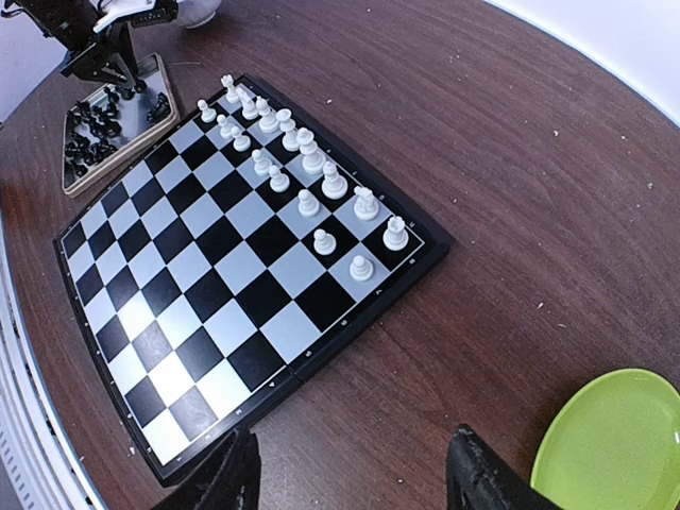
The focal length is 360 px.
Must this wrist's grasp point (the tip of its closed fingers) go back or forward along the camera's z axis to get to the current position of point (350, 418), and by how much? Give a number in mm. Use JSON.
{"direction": "forward", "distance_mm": 138}

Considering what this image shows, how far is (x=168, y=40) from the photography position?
1.424 ft

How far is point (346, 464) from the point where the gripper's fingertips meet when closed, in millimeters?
155

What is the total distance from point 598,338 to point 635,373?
4.2 cm

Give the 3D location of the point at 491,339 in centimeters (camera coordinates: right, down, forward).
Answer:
(10.4, 6.2, 23.8)

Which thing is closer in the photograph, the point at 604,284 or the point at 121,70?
the point at 604,284

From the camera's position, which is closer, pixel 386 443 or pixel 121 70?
pixel 386 443

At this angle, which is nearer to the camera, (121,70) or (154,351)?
(154,351)

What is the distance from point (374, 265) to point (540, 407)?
0.524ft

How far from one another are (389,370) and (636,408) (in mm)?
201

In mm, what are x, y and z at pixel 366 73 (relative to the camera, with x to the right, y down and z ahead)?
(21, -186, 345)

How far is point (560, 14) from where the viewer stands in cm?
34.0

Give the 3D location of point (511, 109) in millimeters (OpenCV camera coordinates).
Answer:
(162, -139, 309)

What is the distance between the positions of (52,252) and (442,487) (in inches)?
17.55

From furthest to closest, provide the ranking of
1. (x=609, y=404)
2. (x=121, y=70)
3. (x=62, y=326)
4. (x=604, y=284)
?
1. (x=121, y=70)
2. (x=62, y=326)
3. (x=604, y=284)
4. (x=609, y=404)

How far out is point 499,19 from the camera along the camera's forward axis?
0.367 m

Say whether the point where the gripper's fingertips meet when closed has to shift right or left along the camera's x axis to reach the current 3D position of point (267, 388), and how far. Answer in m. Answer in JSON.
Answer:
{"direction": "left", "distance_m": 0.055}

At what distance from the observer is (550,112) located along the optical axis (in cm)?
30.4

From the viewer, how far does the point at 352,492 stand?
8.27 inches

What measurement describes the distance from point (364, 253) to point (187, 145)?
20.7 cm

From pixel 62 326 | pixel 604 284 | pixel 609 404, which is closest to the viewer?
pixel 609 404

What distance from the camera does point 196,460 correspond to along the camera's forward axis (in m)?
0.213

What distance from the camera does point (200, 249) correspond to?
0.272 meters

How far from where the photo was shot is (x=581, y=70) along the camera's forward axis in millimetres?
323

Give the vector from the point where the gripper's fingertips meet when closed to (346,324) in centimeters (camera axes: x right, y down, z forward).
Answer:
(-0.1, -0.6, 14.6)

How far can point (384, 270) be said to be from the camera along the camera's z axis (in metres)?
0.249

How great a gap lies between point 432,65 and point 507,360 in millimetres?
297
